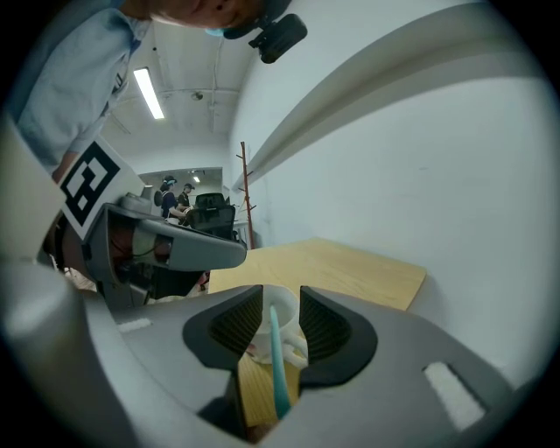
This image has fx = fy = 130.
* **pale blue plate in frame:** 0
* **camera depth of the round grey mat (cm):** not visible
* **direct distance point (301, 248)–point (276, 151) (cm):** 93
* **farther from viewpoint point (361, 245) vs point (175, 156):** point (175, 156)
* **coat rack (x, y):** (247, 197)
